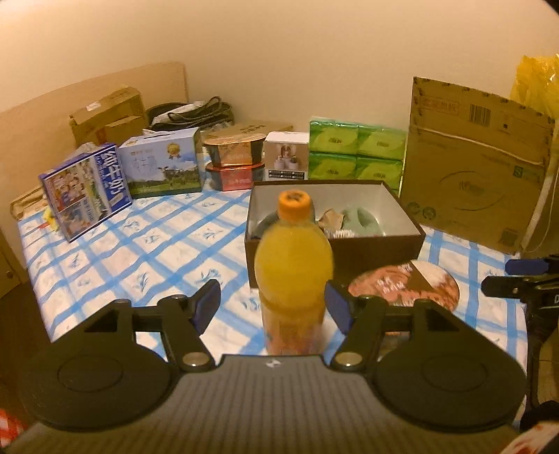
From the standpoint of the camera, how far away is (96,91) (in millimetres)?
1128

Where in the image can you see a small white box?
(287, 157)

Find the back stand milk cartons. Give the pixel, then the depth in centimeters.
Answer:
(87, 192), 65.5 centimeters

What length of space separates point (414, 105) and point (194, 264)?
64.3 cm

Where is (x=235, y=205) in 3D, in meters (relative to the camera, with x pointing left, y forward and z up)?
(0.111, 0.775, 0.045)

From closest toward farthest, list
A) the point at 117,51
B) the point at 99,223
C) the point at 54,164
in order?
the point at 99,223
the point at 54,164
the point at 117,51

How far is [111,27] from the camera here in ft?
3.44

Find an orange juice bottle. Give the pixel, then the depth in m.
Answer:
(293, 258), 0.252 m

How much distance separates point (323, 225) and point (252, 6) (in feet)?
4.36

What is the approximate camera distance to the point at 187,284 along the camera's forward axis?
505mm

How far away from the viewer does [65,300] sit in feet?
1.43

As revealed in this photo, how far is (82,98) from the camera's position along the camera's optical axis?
3.516 ft

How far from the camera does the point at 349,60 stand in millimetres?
1002

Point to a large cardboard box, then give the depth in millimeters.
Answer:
[475, 168], 482 millimeters

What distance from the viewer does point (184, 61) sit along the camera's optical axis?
61.22 inches

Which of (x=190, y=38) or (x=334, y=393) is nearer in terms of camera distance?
(x=334, y=393)

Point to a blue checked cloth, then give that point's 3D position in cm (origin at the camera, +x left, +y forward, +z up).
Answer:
(157,251), at (28.0, 59.3, -7.6)

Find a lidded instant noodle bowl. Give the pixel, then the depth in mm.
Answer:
(402,283), 376 mm

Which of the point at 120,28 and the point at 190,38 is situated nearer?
the point at 120,28

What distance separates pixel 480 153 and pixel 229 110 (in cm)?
138.7

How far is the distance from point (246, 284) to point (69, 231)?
1.914ft

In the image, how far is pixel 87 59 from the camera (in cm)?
102.3

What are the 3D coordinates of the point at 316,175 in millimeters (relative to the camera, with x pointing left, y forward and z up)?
(-122, 707, 126)
